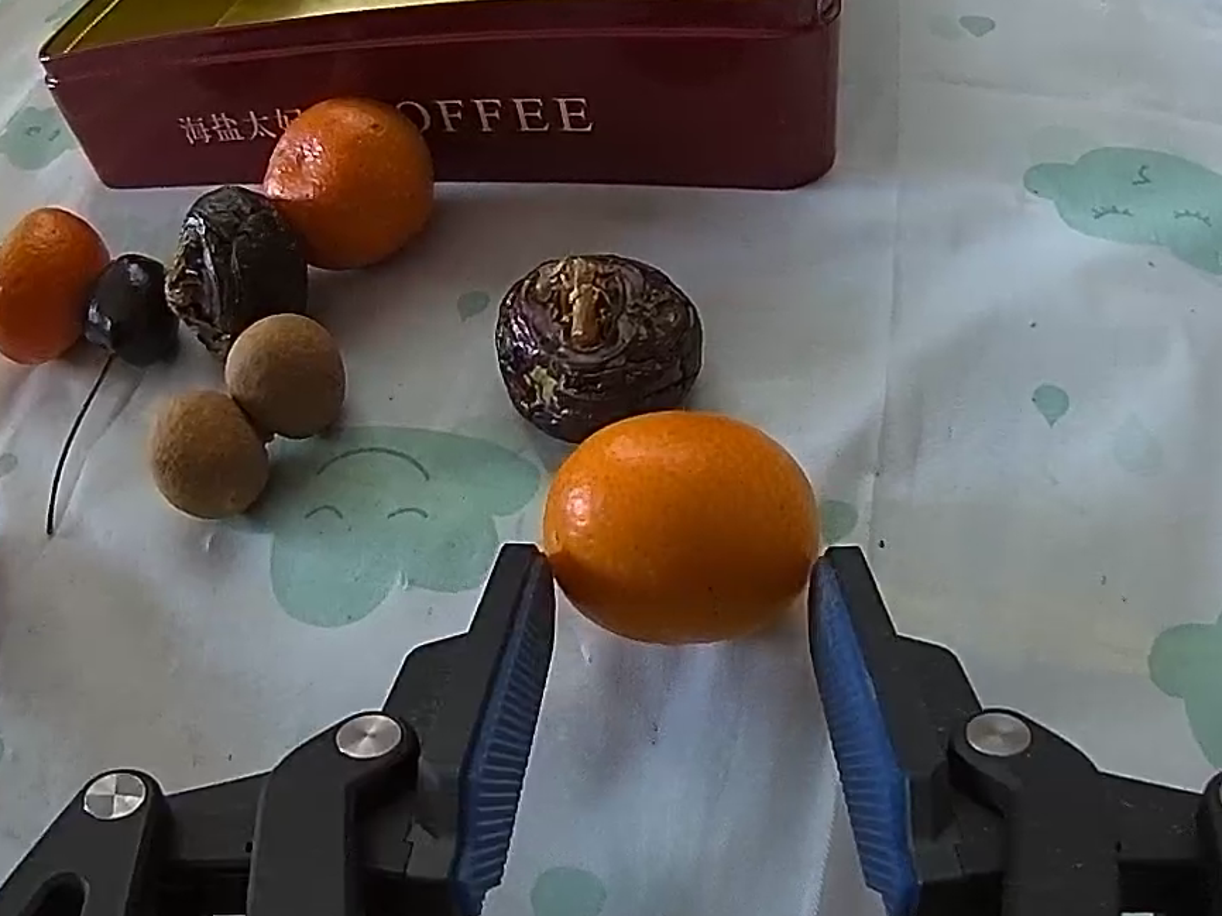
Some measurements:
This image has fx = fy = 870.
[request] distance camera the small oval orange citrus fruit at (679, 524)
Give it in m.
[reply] 0.112
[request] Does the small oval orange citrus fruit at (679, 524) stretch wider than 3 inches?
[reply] No.
